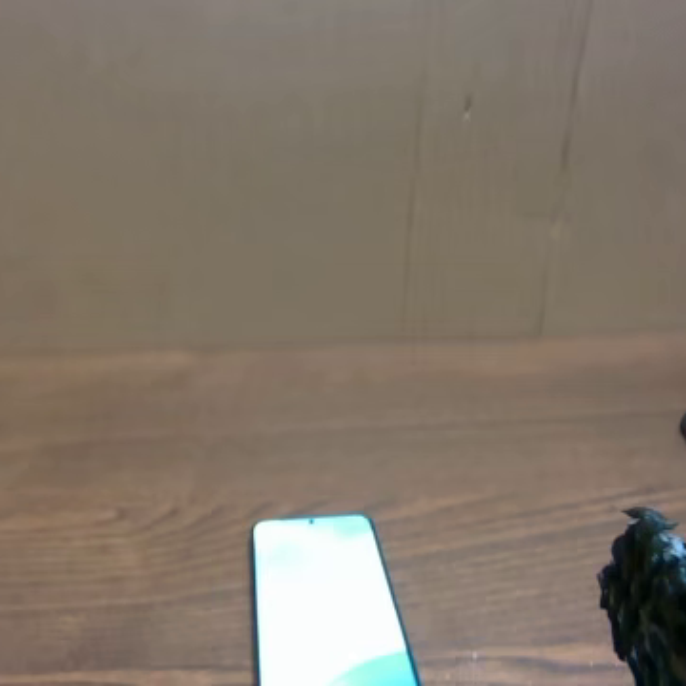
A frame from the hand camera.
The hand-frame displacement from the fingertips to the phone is 3.0 centimeters to the right, 20.1 centimeters down and 15.1 centimeters forward.
